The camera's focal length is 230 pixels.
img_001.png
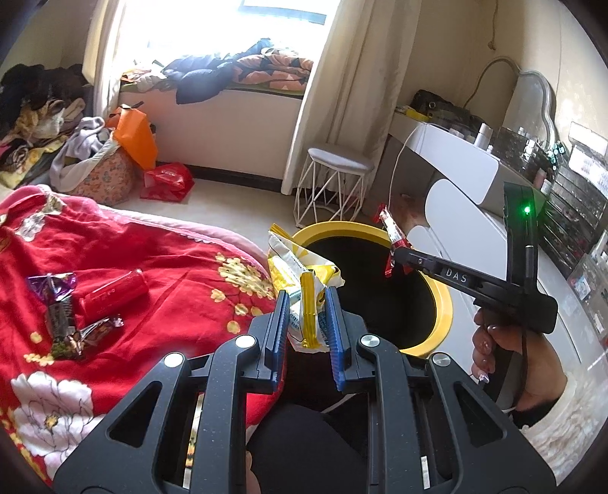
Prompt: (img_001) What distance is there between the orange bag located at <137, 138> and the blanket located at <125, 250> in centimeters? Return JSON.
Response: {"value_cm": 126.5}

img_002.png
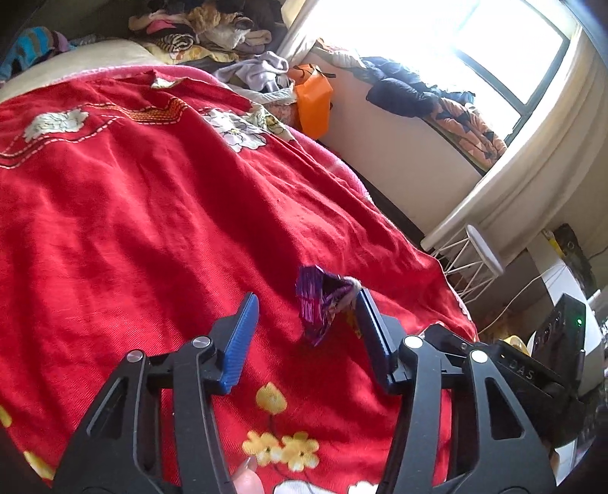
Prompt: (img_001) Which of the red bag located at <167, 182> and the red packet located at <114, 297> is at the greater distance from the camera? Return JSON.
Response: {"value": "red bag"}

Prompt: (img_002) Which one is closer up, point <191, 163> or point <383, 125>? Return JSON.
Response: {"value": "point <191, 163>"}

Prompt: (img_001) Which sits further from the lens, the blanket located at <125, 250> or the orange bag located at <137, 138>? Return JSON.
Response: {"value": "orange bag"}

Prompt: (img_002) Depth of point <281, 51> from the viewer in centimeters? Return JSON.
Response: {"value_cm": 120.2}

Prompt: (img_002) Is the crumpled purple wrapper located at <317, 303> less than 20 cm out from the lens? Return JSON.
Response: {"value": true}

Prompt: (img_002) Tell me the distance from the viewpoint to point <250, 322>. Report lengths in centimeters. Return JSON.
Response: {"value_cm": 10.1}

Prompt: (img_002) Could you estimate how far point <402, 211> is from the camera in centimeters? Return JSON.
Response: {"value_cm": 143.5}

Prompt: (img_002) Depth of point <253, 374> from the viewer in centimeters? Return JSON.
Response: {"value_cm": 10.8}

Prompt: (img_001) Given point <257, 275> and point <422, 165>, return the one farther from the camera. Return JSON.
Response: {"value": "point <422, 165>"}

